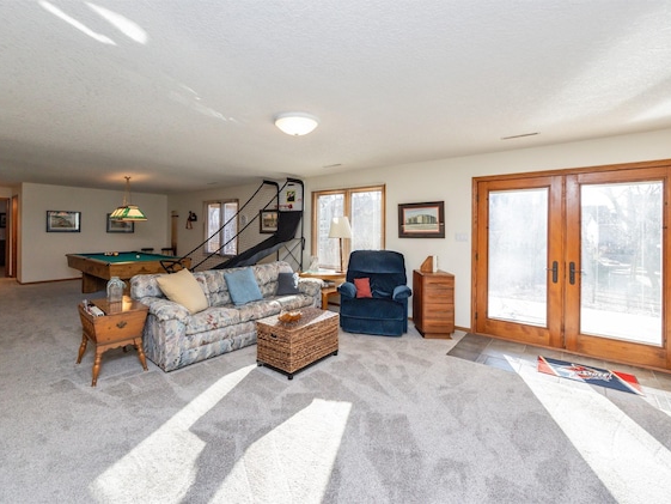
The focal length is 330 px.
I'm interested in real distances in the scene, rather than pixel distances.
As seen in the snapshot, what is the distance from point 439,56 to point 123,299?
348 cm

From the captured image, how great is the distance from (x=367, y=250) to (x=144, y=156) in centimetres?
361

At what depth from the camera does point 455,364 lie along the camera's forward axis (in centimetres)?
345

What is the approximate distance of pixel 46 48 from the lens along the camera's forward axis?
1.94 metres

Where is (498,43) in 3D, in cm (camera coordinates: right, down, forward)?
(94, -121, 196)

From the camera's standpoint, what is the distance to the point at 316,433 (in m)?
2.17

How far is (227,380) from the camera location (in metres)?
2.90

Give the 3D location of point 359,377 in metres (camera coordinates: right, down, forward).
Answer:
(0.21, 1.15, 3.04)

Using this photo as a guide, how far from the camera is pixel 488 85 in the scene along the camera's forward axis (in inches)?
98.5

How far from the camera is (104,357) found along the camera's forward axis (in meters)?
3.34

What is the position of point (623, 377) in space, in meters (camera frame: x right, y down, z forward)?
(2.74, 1.20, 3.28)

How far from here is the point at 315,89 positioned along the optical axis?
2.52m

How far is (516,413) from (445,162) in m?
3.39

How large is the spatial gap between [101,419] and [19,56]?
2.45 metres

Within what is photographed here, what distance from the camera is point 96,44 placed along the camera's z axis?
6.30 ft

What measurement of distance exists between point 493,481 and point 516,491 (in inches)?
4.2

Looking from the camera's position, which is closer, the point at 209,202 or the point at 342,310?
the point at 342,310

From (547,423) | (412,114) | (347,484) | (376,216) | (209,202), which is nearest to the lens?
(347,484)

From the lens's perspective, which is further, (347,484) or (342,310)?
(342,310)

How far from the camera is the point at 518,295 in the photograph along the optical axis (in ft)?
14.3

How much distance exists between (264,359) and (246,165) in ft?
11.3

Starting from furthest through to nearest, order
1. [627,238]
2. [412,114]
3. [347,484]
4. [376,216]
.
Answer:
1. [376,216]
2. [627,238]
3. [412,114]
4. [347,484]
